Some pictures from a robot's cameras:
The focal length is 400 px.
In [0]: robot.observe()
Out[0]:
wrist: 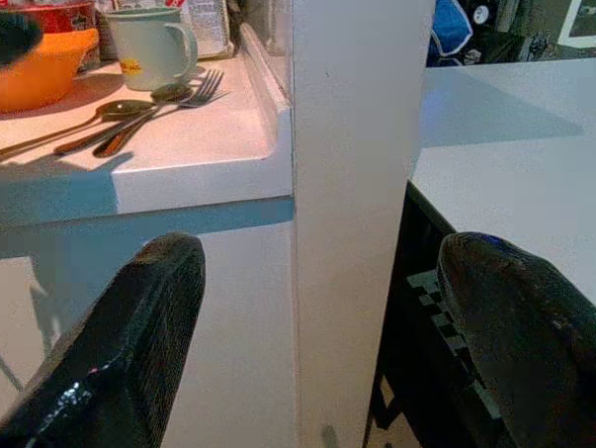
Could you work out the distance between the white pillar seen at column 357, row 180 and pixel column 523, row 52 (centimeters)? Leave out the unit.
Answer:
101.9
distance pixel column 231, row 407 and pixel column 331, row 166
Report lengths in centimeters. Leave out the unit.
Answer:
33.6
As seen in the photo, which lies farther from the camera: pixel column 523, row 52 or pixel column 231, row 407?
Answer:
pixel column 523, row 52
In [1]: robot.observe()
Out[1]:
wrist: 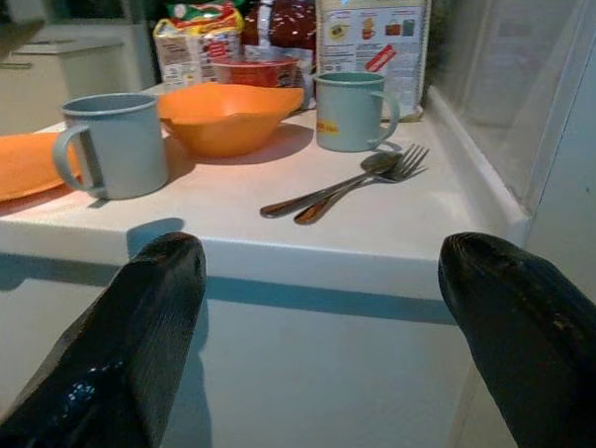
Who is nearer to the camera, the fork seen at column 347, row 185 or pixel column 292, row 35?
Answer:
fork seen at column 347, row 185
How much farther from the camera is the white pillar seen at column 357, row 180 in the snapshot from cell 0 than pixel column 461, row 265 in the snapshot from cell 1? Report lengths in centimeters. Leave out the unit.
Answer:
22.8
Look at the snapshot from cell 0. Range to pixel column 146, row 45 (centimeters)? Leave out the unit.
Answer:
42.2
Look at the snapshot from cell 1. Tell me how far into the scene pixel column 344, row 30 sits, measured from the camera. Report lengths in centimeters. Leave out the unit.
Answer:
51.3
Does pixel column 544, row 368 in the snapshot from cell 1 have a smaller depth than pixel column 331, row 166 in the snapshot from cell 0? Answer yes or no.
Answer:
Yes.
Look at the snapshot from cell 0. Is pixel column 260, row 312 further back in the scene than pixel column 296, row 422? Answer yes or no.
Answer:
No.
